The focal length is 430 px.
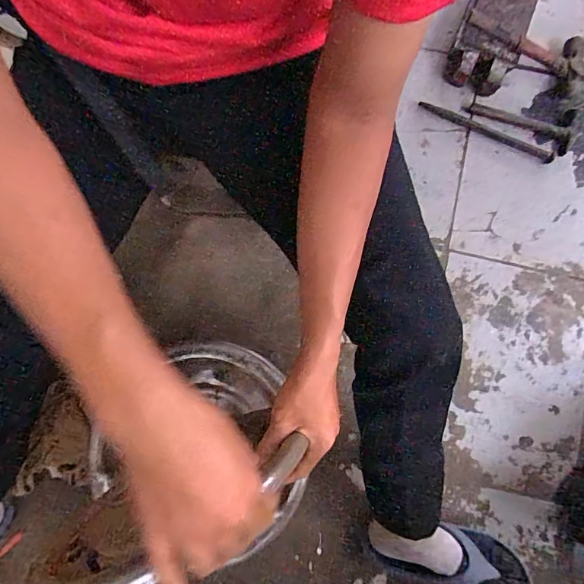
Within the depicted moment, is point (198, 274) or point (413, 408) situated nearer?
point (413, 408)

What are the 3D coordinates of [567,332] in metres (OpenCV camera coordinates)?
(0.511, 0.075, 0.793)

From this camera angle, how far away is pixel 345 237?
1.297 feet

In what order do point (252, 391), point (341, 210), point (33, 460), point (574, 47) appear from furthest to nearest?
point (574, 47) → point (33, 460) → point (252, 391) → point (341, 210)

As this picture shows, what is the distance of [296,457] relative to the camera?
40.2 cm

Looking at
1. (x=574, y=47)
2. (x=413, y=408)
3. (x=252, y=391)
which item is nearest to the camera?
(x=413, y=408)

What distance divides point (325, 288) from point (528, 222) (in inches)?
23.32

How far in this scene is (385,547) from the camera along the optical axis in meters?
0.665

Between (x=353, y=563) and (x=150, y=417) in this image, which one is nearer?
(x=150, y=417)

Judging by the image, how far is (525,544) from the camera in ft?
2.450

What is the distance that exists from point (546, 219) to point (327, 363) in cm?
62.6

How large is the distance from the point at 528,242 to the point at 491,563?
0.550 metres

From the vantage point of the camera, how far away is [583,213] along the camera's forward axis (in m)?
0.811

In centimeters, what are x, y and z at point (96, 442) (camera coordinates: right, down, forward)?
(-27.7, 21.2, 60.5)

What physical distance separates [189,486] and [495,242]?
746 mm

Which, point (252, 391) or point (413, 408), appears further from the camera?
point (252, 391)

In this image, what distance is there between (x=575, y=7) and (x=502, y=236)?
470 mm

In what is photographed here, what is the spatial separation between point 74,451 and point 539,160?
99.6 centimetres

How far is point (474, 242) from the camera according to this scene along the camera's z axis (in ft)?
2.672

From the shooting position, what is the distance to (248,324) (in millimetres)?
815

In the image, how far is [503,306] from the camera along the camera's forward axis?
2.639 ft

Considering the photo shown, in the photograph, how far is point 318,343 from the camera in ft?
1.382

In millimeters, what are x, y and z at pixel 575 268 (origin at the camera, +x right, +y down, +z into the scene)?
(530, -45, 801)
